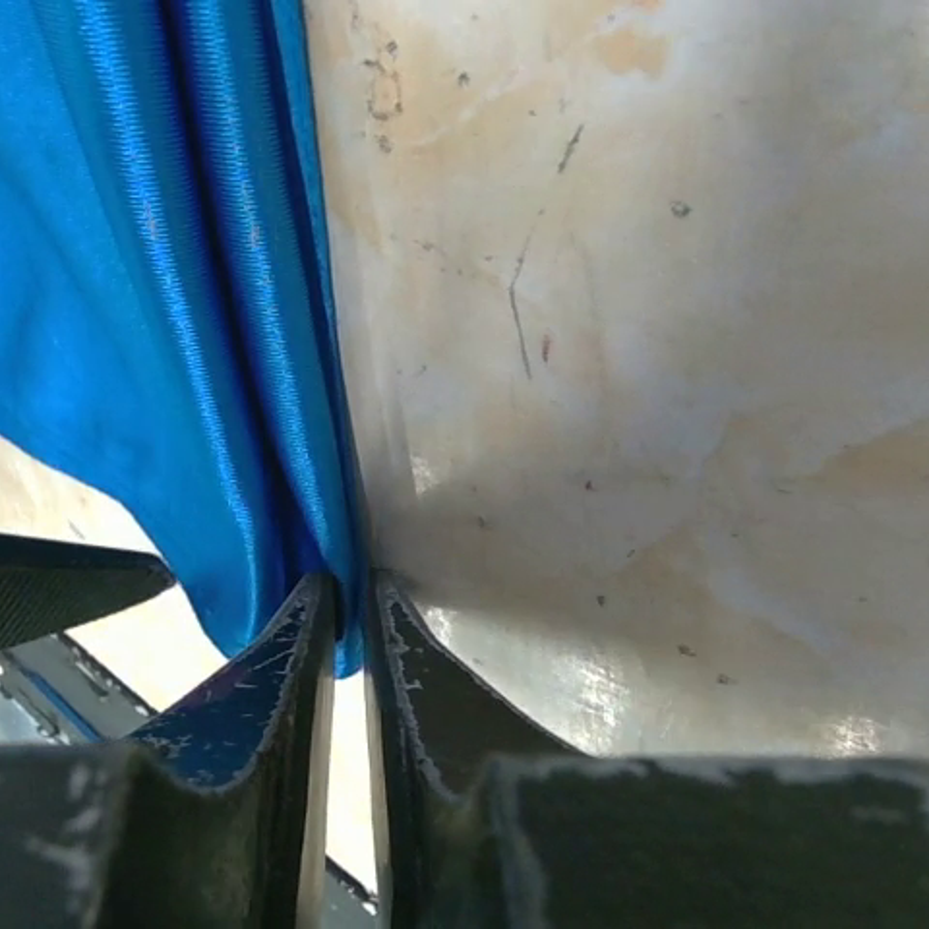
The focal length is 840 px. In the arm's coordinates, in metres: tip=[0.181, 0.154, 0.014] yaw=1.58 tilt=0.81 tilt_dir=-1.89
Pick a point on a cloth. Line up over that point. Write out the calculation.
Cloth: pixel (60, 159)
Going straight down, the gripper lands at: (366, 574)
Offset right in the image ≈ -0.075 m
Offset up in the image ≈ 0.059 m
Image right, in the arm's axes = (cos(yaw), sin(yaw)) = (cos(1.58), sin(1.58)) = (-0.009, 1.000)
Image up, in the arm's axes = (-sin(yaw), cos(yaw)) = (-1.000, -0.009)
Move = offset right · image right + offset up · image up = -0.075 · (-0.009, 1.000) + 0.059 · (-1.000, -0.009) = (-0.058, -0.076) m
New position = tip + move = (0.181, 0.154) + (-0.058, -0.076) = (0.123, 0.078) m
Distance to move = √((-0.058)² + (-0.076)²) = 0.096 m
Already lined up (within 0.02 m)? 0.096 ≥ 0.02, so no
